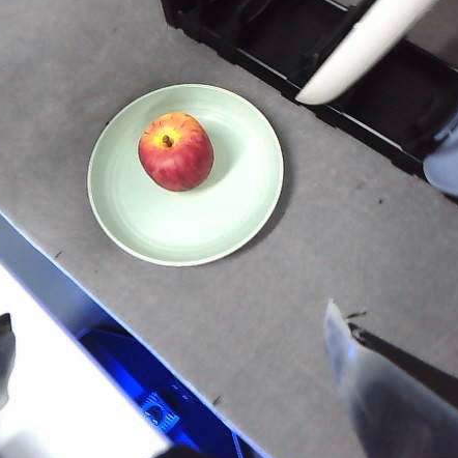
the green plate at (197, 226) side relative to gripper (left/right) - Right
remaining stroke from the fingertips to the green plate - 33 cm
the apple ahead of fingertips along the gripper's pointing direction - 31 cm
